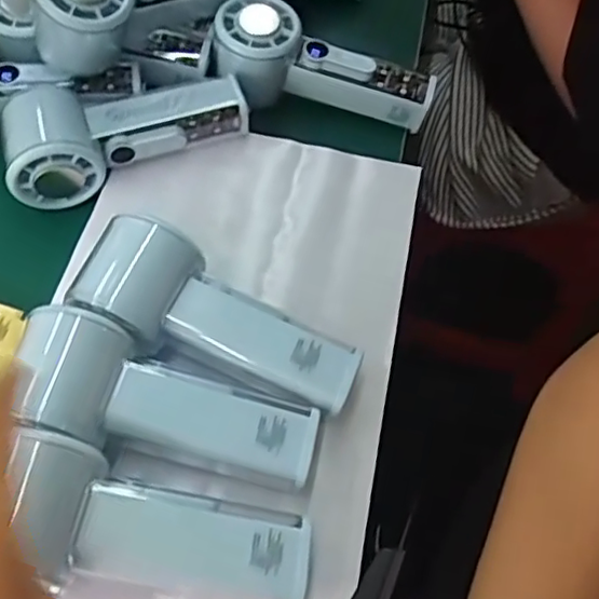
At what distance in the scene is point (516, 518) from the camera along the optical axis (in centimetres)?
30.7

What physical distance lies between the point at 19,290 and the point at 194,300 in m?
0.209

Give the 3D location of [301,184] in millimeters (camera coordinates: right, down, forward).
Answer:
(1, -75, 430)

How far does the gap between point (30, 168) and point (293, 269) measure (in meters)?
0.168

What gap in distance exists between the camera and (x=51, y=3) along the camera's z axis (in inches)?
14.24

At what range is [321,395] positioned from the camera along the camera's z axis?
0.343 meters

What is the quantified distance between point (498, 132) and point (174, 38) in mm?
377

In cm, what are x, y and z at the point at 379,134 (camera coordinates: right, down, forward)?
(5.8, -11.9, 47.6)

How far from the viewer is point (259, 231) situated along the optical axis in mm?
413

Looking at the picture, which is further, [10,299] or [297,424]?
[10,299]

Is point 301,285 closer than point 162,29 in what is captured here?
Yes

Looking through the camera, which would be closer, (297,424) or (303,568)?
(303,568)

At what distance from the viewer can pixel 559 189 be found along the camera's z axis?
2.288 feet

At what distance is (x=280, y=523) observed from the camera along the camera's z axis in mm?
309

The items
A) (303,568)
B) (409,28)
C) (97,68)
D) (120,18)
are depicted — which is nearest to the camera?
(303,568)

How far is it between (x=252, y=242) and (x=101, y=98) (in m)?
0.139

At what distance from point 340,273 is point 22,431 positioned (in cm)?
20.7

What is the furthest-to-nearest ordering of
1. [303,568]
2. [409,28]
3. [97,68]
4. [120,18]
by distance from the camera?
[409,28] → [97,68] → [120,18] → [303,568]

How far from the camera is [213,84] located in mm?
429

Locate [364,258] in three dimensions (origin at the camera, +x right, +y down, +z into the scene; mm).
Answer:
(41, -26, 420)

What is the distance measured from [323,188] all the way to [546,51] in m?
0.308

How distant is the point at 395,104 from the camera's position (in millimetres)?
452

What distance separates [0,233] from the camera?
0.471m
